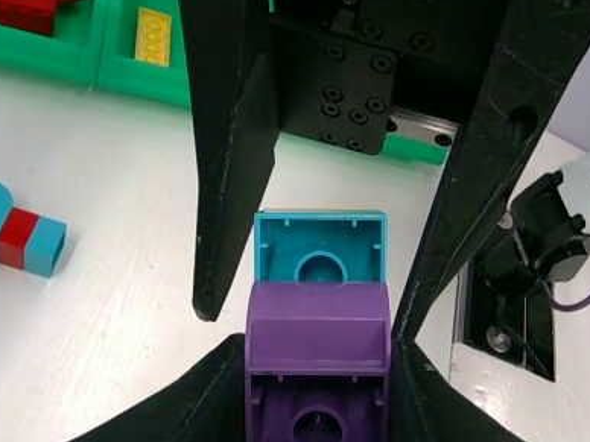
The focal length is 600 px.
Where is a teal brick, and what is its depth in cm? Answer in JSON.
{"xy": [320, 248], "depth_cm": 14.3}
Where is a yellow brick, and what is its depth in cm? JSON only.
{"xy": [152, 34], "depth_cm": 57.9}
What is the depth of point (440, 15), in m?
0.155
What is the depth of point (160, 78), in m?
0.522
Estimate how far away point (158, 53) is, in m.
0.572
